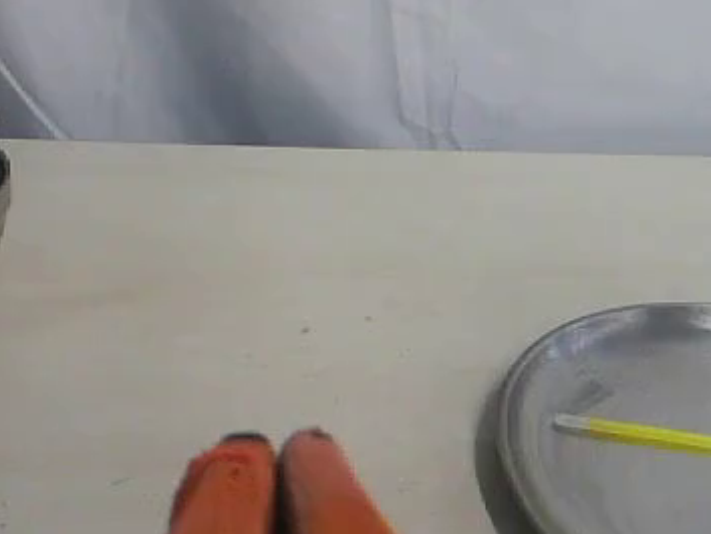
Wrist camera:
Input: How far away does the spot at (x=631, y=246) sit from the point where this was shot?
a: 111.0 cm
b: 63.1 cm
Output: b
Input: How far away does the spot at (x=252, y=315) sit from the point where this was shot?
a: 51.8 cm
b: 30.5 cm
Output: a
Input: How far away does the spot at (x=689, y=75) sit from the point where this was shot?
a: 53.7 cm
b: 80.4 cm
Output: b
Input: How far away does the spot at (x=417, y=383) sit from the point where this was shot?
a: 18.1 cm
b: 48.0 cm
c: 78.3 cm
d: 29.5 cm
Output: b
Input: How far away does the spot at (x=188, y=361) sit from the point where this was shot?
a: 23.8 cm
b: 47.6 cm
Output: b
